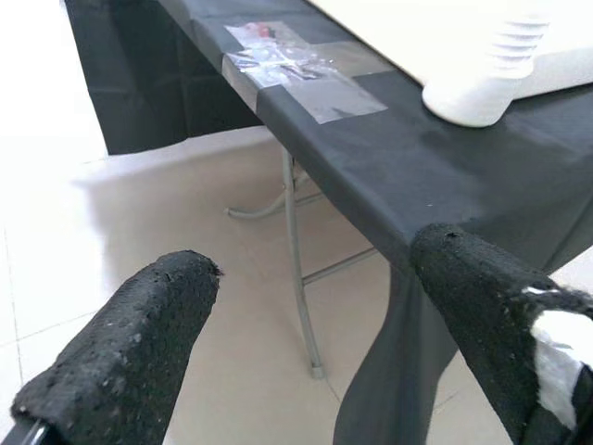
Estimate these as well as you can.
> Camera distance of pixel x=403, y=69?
Approximately 11.5 inches
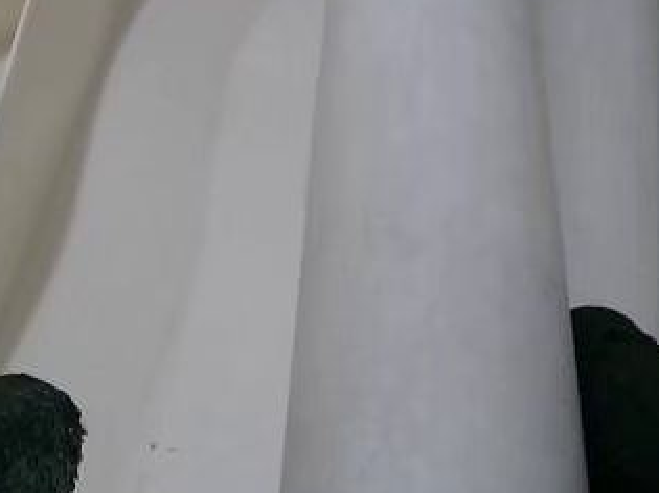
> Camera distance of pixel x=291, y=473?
Approximately 3.7 inches
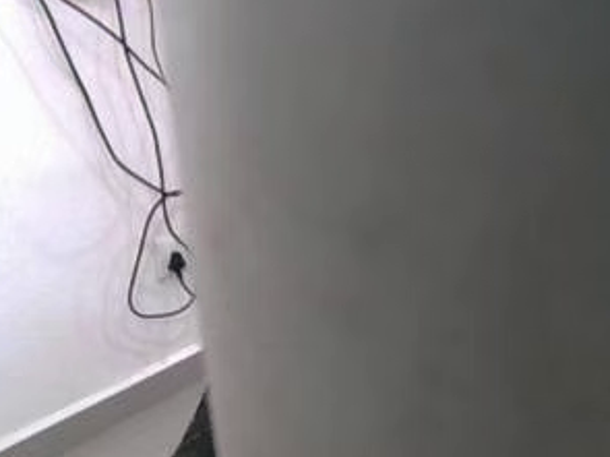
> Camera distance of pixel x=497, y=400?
Approximately 1.9 inches
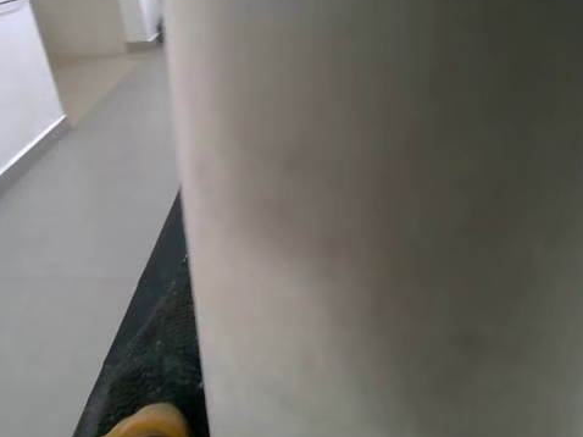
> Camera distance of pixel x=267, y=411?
Approximately 2.5 inches
